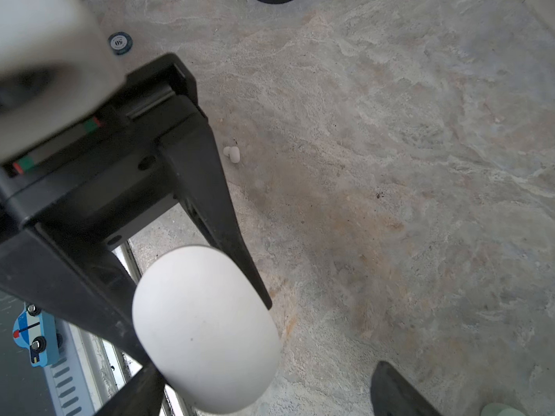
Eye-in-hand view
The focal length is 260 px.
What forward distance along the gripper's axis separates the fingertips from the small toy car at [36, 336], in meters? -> ~0.150 meters
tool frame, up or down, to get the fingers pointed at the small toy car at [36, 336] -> down
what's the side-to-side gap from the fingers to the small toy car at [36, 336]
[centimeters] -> 26.1 centimeters to the left
